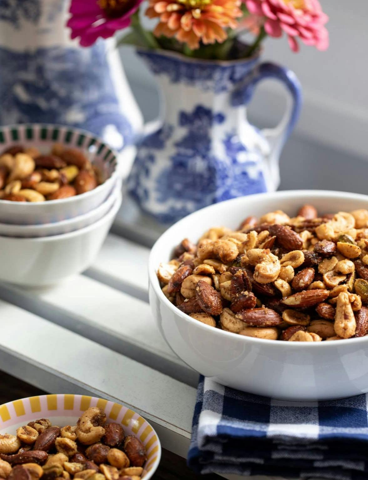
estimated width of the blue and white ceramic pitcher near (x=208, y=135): 12.7 centimetres
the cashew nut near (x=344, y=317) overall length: 2.4 centimetres
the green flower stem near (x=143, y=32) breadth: 0.7 centimetres
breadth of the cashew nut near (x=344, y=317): 1.0 centimetres
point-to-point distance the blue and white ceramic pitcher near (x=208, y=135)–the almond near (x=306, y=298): 18.6 centimetres
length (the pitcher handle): 8.3 centimetres
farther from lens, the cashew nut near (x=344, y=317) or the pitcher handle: the pitcher handle
